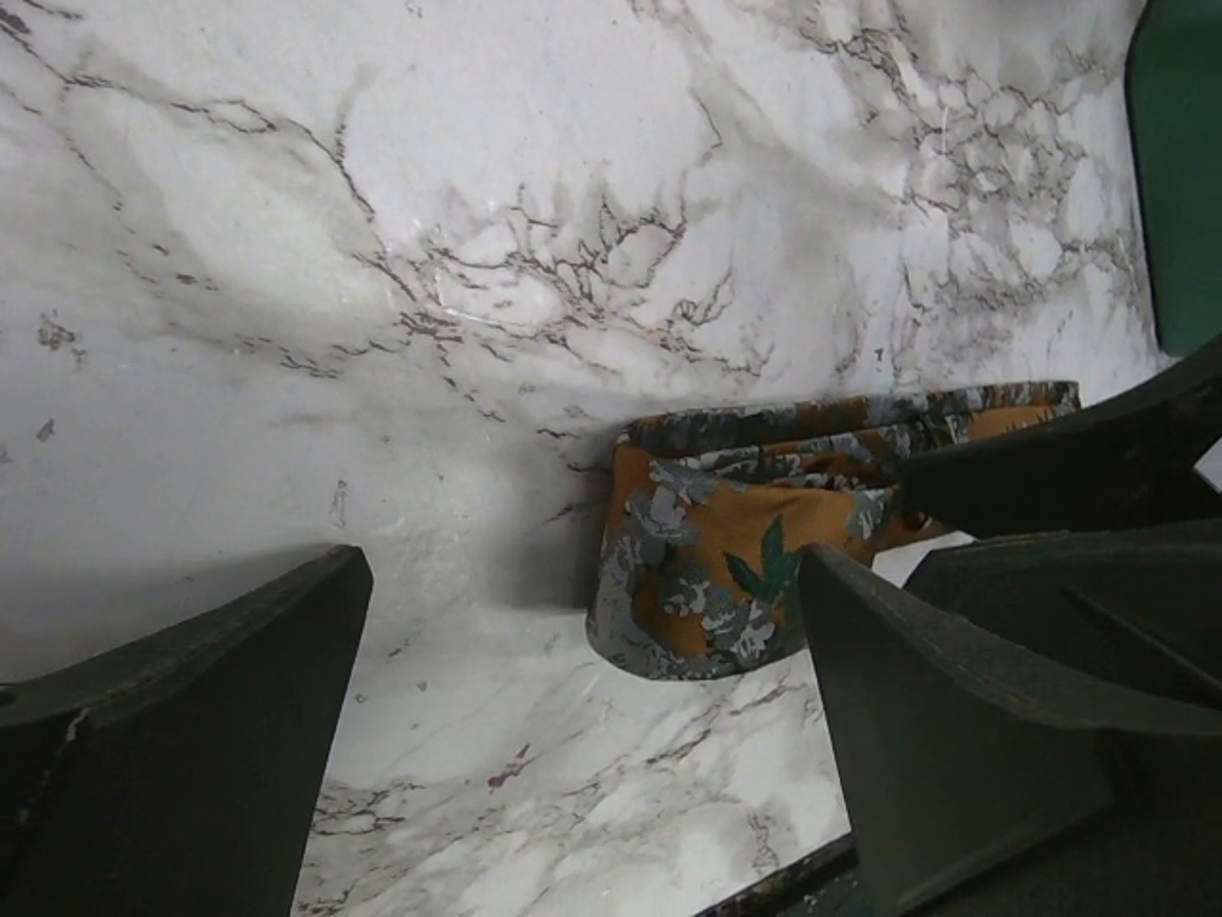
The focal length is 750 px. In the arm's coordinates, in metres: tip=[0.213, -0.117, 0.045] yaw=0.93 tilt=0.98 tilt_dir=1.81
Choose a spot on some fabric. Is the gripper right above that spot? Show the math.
Fabric: pixel (722, 491)
Going straight down, the gripper lands at: (483, 529)
Error right in the picture: about 0.031 m
Error up in the picture: about 0.011 m
Picture right, in the arm's axes = (cos(yaw), sin(yaw)) = (cos(0.93), sin(0.93)) = (0.598, 0.802)
Picture up, in the arm's axes = (-sin(yaw), cos(yaw)) = (-0.802, 0.598)
Move = error right * picture right + error up * picture up = 0.031 * (0.598, 0.802) + 0.011 * (-0.802, 0.598) = (0.010, 0.031) m
Target = tip + move = (0.213, -0.117) + (0.010, 0.031) = (0.223, -0.086) m
Length of the move = sqrt(0.010^2 + 0.031^2) = 0.033 m
Lined up (within 0.02 m)? 0.033 >= 0.02, so no
